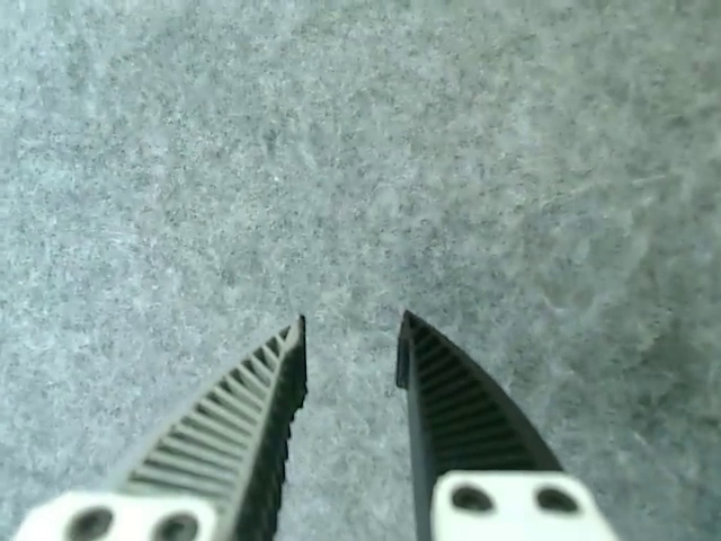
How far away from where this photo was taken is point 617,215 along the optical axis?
6.12 inches

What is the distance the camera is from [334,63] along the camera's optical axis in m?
0.172

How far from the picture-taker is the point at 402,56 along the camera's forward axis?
168mm

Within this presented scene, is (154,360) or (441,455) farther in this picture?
(154,360)

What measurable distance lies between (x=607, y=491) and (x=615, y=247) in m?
0.074

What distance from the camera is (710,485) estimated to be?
0.150m

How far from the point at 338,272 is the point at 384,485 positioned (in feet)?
0.235

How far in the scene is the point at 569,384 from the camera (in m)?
0.157

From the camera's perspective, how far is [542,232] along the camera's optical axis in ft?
0.522

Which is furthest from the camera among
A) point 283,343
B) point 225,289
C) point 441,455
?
point 225,289

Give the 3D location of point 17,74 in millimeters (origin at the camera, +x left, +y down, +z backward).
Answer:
(131, -78, -194)

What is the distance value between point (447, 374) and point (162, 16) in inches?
6.43

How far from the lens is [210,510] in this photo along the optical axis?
2.85 inches

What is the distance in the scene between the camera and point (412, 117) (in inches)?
6.58

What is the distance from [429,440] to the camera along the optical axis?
0.093 m

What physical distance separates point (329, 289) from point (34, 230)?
11.6cm

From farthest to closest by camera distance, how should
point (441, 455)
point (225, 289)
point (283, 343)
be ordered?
point (225, 289)
point (283, 343)
point (441, 455)

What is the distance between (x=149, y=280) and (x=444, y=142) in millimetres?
114

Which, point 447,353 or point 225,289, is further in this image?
point 225,289

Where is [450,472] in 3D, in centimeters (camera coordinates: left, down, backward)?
(-1.4, 3.2, -8.3)

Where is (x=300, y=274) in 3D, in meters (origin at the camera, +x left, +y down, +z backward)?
(0.021, -0.001, -0.173)

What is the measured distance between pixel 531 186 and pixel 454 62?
4.7 centimetres

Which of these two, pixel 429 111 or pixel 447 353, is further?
pixel 429 111
